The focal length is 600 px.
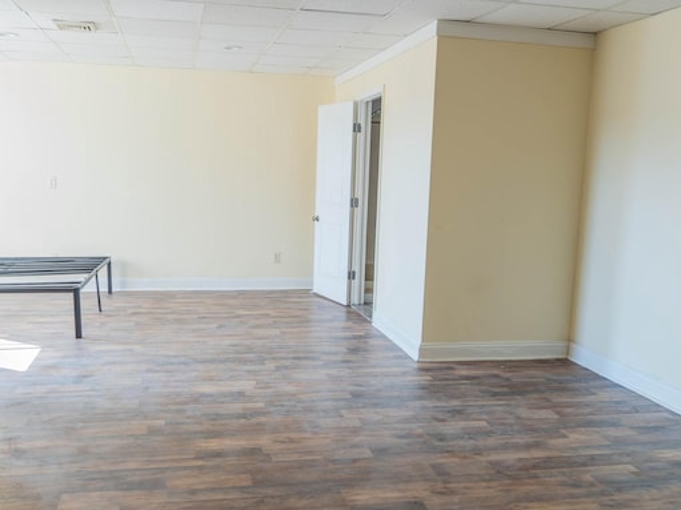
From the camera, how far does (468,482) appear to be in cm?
246

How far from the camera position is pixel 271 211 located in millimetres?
6350

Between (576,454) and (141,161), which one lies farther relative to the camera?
(141,161)

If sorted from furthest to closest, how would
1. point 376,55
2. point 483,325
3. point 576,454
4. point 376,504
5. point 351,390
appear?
point 376,55 → point 483,325 → point 351,390 → point 576,454 → point 376,504

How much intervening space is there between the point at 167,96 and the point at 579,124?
12.7 feet

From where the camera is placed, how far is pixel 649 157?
359cm

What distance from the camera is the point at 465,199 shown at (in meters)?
4.03

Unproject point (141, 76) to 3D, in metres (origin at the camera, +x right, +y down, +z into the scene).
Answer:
(-1.97, -1.77, 5.83)

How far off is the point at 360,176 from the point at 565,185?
1.97 meters

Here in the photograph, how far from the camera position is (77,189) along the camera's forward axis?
584cm

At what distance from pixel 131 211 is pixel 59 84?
1381 mm

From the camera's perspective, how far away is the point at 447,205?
4.01m

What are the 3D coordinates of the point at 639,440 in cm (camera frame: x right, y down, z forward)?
(145, 90, 298)

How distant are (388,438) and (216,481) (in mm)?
867

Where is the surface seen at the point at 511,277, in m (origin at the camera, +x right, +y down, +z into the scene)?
(1.17, 0.16, 4.18)

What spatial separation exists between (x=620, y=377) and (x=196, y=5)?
3.45 metres

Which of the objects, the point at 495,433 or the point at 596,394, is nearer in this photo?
the point at 495,433

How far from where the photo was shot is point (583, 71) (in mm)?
4088

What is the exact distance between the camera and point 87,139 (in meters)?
5.80

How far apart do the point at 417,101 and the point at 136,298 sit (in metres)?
3.30

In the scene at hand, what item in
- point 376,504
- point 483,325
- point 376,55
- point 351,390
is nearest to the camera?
point 376,504

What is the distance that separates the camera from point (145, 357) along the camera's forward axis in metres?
3.92
